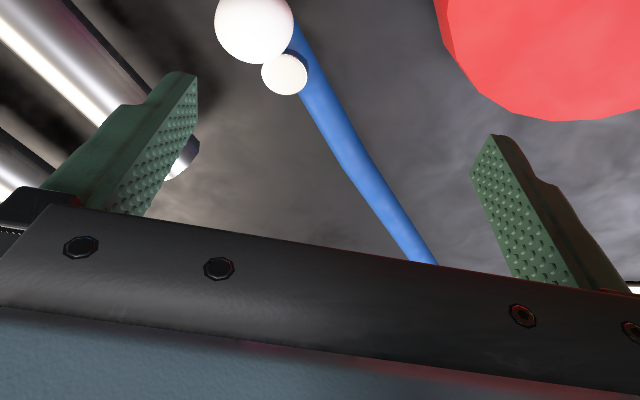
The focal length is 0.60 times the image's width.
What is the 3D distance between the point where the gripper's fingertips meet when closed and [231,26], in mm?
127

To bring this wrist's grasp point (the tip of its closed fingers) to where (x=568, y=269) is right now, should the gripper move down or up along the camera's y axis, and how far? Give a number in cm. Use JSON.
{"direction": "down", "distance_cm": 4.5}

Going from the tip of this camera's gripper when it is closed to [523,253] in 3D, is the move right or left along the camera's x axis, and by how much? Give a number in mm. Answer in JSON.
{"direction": "right", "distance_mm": 52}

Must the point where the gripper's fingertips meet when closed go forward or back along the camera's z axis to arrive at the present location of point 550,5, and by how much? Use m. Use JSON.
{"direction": "forward", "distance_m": 0.063}

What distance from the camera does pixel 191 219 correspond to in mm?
474

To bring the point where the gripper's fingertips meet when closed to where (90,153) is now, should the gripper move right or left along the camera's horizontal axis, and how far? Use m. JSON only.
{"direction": "left", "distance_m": 0.064}

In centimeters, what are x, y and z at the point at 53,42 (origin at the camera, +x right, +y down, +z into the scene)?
(-16.9, -10.0, 24.6)

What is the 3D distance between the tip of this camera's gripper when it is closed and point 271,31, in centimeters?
11.9

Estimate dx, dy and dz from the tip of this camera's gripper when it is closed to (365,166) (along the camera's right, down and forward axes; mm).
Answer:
(35, -4, 223)

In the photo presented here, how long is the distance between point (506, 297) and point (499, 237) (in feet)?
0.222

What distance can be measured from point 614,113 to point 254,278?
0.309m

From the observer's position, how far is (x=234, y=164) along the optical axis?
1.307ft

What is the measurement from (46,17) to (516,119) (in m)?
0.353

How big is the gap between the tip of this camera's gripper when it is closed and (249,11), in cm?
12.2

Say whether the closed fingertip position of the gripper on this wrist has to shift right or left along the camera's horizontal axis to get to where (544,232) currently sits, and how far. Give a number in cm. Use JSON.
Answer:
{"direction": "right", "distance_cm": 5.4}

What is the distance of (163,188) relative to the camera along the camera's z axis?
1.426 feet

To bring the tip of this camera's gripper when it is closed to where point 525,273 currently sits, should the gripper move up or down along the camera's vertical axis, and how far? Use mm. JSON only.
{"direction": "down", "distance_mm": 49}

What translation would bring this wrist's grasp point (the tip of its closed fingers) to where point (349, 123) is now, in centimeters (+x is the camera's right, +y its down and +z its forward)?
(1.8, -4.0, 19.6)

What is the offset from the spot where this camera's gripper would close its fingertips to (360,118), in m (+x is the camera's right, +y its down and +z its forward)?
(0.027, -0.044, 0.194)

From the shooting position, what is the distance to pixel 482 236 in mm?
458
